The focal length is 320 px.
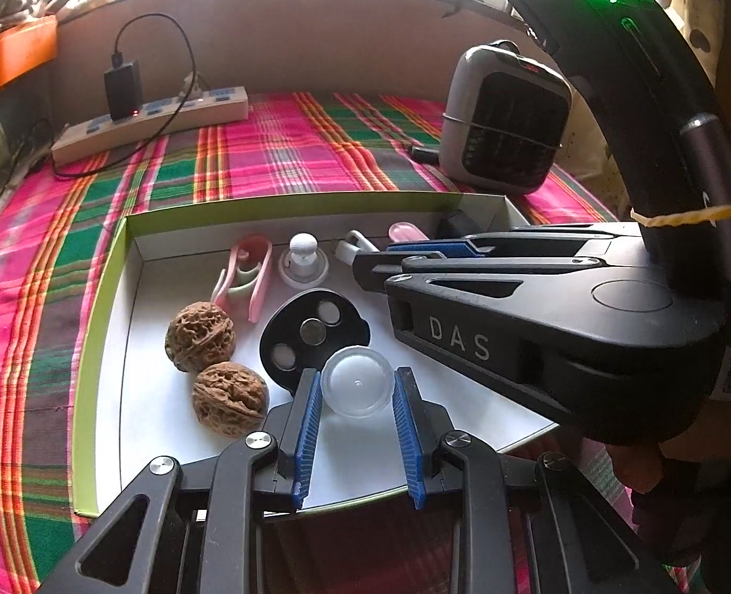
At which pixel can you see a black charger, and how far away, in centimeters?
(122, 90), 22.9 centimeters

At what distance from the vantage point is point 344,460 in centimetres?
11.7

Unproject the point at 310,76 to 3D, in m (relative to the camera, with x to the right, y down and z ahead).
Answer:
(-0.084, -0.345, 0.419)

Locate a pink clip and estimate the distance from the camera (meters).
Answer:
(246, 277), 0.150 meters

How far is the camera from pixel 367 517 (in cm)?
10.4

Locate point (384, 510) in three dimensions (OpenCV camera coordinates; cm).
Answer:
(0.8, 8.3, 10.7)

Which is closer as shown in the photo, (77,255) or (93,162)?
(77,255)

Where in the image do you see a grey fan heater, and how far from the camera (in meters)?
[506, 119], 0.223 meters

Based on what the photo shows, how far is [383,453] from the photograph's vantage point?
121mm

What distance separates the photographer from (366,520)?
0.339 ft

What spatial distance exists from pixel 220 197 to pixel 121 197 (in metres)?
0.09

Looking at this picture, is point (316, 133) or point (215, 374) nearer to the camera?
point (215, 374)

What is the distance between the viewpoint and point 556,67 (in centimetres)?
48.8

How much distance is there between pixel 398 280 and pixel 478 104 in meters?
0.21

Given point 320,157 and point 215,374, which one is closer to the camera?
point 215,374

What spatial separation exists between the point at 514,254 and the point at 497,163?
171 mm

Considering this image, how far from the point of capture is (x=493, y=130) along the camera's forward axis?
228 millimetres

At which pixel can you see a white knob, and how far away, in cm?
[303, 259], 15.4 cm

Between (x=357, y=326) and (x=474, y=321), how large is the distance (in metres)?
0.07

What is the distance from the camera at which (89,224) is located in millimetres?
175

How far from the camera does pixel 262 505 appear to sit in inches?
2.52

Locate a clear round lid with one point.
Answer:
(356, 381)
